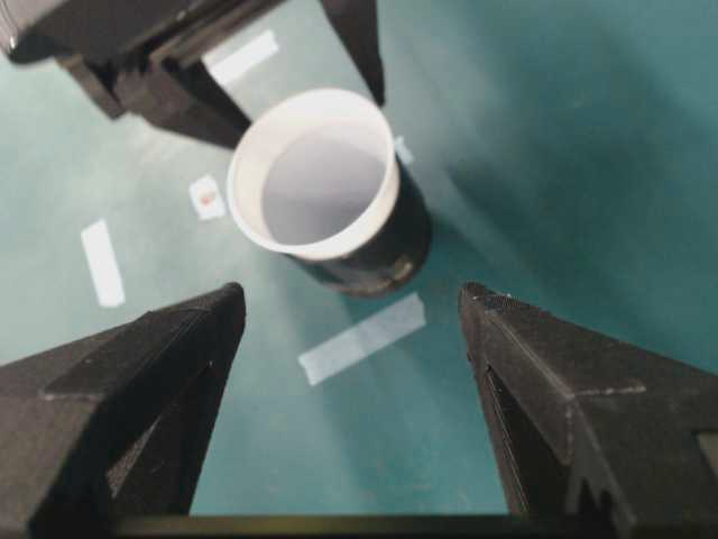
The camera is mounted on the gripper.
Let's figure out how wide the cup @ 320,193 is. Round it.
About 7 cm.
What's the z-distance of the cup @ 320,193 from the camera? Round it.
Estimated at 33 cm.
